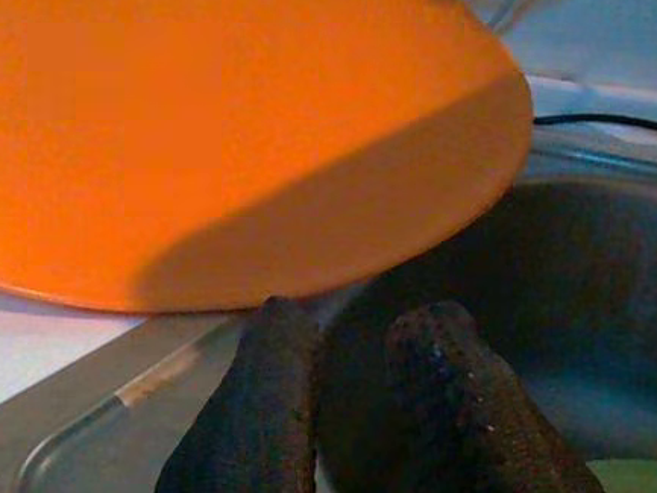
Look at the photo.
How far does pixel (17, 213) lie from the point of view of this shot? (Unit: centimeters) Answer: ~19.8 centimeters
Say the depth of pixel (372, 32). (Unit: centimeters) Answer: ~26.5 centimeters
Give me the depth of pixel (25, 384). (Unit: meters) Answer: ~0.168 meters
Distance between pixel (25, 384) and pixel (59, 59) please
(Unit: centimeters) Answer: ~12.8 centimeters
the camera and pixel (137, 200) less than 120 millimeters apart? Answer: no
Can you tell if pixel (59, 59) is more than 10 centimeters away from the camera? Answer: yes
